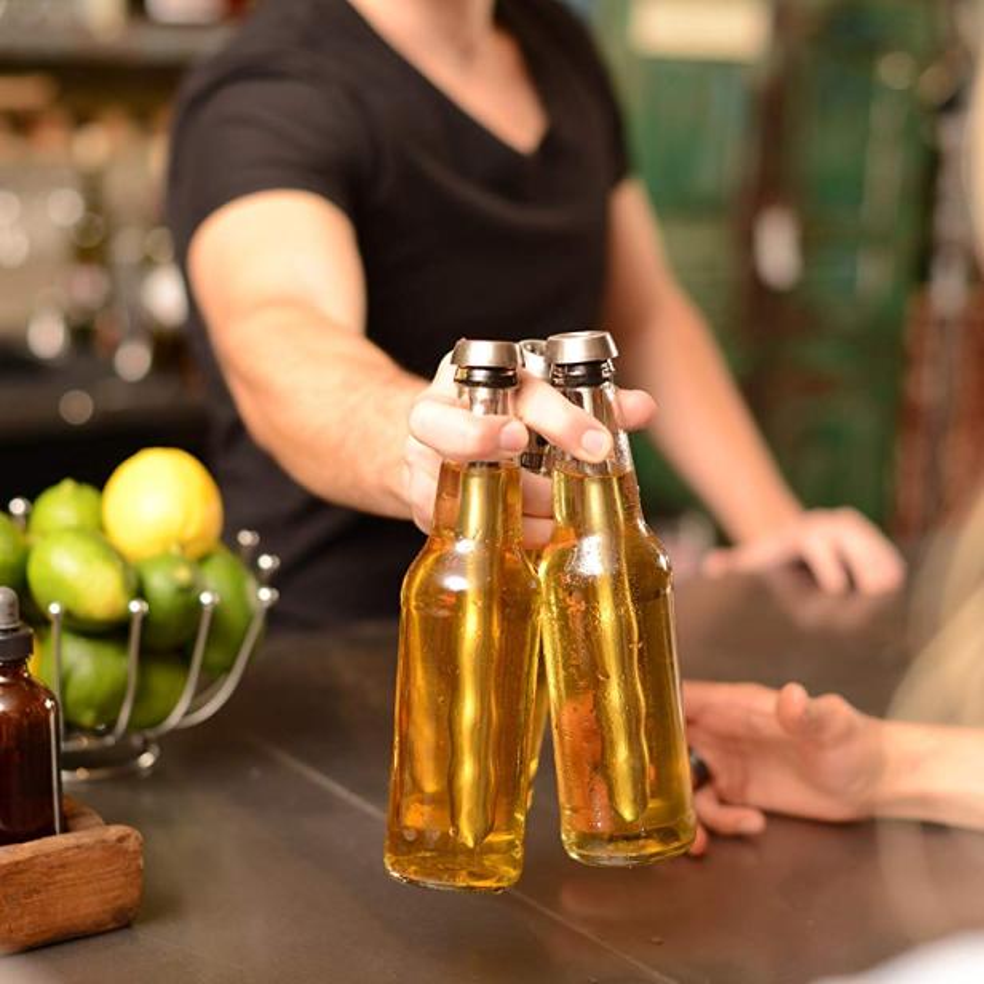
Which one is farther, camera-wise: the yellow lemon at (162,505) or the silver bottle cap at (580,347)?
The yellow lemon.
The yellow lemon at (162,505): how wide? [feet]
0.2 ft.
The wire fruit basket at (195,690) or the clear glass bottle at (467,666): which one is nearer the camera?
The clear glass bottle.
With the gripper opened to 0.47 ft, will the clear glass bottle at (467,666) fit between the fingers?
Yes.
Out of the green lime at (227,609) and the silver bottle cap at (580,347), which has the greater longest dimension?
The green lime.
Tell me how long the clear glass bottle at (467,666) is, end to end. [feet]
0.8 ft.
